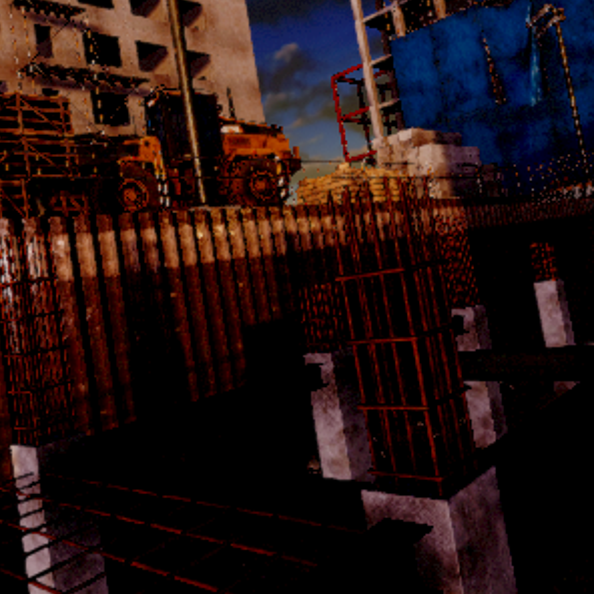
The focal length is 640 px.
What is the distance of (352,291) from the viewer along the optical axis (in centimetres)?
1851

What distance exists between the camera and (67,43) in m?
36.7

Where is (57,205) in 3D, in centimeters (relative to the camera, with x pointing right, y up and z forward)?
(-501, 196, 1337)

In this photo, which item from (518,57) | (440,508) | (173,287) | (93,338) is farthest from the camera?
(518,57)

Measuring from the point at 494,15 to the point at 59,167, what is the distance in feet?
136

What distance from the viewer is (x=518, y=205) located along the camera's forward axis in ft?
91.1

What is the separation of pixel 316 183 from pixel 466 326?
29.0 feet

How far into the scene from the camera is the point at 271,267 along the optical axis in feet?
53.4

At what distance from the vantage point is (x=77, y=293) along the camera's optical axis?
12.4 metres

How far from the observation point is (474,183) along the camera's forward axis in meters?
26.3

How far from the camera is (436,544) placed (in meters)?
3.80

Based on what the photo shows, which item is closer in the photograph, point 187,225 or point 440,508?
point 440,508

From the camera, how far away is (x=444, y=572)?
3.79 m

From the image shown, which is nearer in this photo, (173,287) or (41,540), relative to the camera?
(41,540)

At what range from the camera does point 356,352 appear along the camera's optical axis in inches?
160

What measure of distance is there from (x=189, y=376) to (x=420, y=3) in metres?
49.1

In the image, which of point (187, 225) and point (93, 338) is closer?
point (93, 338)

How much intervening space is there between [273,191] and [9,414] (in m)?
10.6

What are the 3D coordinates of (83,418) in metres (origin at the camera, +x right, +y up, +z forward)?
(-3.97, -2.19, 12.36)

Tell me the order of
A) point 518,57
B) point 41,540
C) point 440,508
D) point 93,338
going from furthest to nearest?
point 518,57
point 93,338
point 41,540
point 440,508

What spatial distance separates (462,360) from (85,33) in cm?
4017

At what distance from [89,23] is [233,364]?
1318 inches

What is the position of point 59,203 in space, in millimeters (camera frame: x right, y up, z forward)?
(-4987, 2013, 13409)
